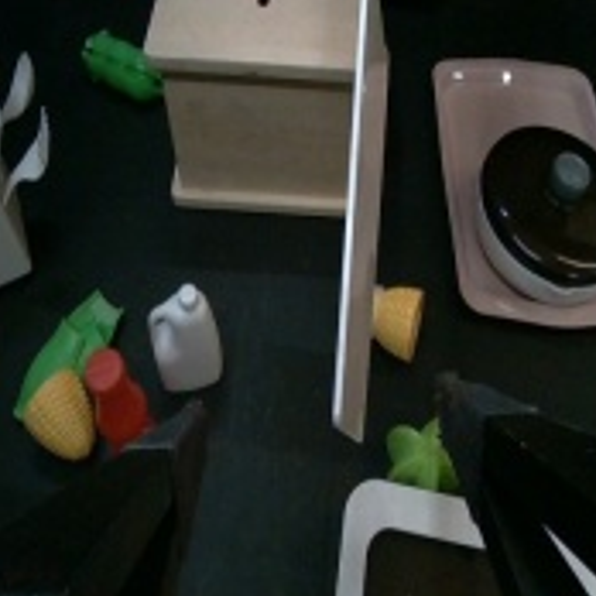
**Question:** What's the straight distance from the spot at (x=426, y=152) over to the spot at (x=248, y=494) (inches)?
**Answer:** 10.0 inches.

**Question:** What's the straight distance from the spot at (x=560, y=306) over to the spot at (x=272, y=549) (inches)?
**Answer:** 9.1 inches.

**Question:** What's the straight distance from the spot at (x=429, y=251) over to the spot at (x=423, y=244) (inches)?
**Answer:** 0.3 inches.

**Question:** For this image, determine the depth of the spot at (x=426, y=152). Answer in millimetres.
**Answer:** 439 millimetres.

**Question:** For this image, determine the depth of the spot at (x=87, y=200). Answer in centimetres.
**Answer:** 41.4 centimetres.

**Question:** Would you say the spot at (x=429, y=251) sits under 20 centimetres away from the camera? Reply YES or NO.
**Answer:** NO.

